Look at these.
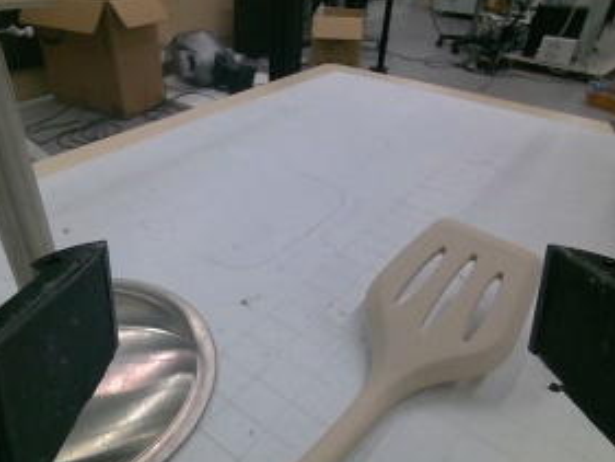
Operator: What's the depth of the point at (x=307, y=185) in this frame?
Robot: 16.6 in.
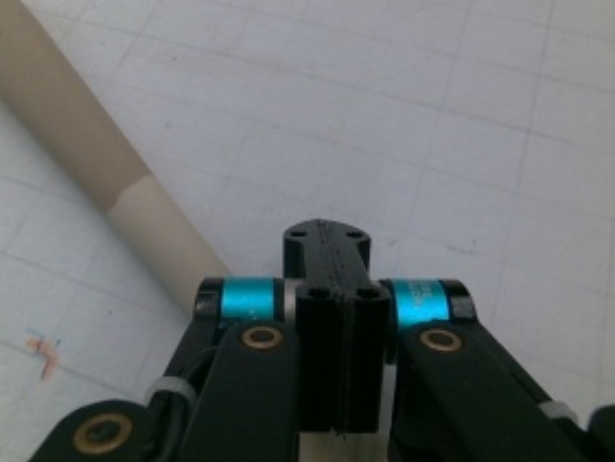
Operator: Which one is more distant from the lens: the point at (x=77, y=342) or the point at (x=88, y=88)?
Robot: The point at (x=88, y=88).
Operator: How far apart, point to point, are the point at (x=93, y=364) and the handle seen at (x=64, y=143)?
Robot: 2.3 in.
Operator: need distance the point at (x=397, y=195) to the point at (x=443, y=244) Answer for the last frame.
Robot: 0.7 in.
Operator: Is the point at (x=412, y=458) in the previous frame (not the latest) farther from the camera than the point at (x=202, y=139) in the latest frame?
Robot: Yes.
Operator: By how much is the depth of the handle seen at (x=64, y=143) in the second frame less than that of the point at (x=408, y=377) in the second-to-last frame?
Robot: 4.5 in.
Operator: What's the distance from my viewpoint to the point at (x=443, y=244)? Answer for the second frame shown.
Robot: 4.7 in.
